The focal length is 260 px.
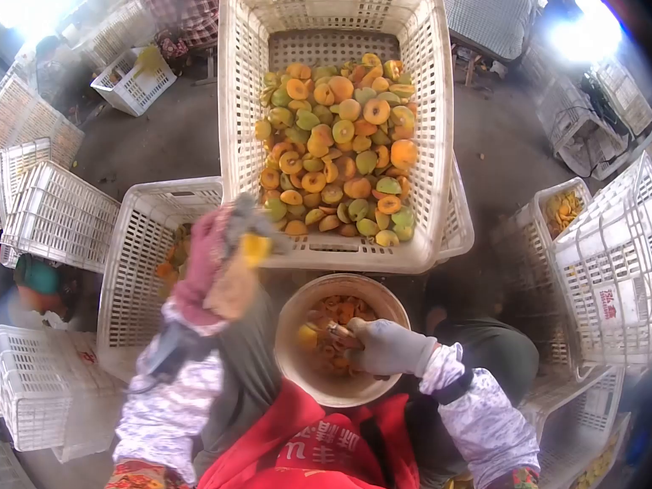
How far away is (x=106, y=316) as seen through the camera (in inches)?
18.86

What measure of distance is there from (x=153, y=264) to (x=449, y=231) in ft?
2.772

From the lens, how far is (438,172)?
37.4 cm

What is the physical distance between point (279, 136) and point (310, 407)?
55.2 centimetres

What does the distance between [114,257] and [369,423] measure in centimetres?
70.8

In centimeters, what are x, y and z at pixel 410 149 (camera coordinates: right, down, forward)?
(16.0, -17.7, 44.4)

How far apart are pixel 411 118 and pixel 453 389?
0.434 m

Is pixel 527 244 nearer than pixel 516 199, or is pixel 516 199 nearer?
pixel 527 244

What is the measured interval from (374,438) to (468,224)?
425 mm

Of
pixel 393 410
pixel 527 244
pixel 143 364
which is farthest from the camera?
pixel 527 244

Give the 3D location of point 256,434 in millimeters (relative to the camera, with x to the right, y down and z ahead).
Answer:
(-94, 276, 295)

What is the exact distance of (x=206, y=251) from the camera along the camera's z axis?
0.749 feet

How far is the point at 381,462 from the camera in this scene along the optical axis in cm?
26.5

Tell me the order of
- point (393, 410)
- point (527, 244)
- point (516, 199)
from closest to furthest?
point (393, 410) → point (527, 244) → point (516, 199)

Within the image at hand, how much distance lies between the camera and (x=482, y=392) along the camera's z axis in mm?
226

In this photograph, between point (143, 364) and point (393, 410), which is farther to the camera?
point (393, 410)

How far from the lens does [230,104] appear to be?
1.125ft

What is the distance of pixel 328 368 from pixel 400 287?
1.014ft

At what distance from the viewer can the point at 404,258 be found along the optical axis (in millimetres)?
446

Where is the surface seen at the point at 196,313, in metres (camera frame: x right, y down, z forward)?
(-0.128, 0.069, 0.231)

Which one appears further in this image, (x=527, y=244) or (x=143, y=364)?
(x=527, y=244)

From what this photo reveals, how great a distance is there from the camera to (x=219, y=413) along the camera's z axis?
28.7 centimetres

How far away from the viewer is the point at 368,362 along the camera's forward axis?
299 millimetres
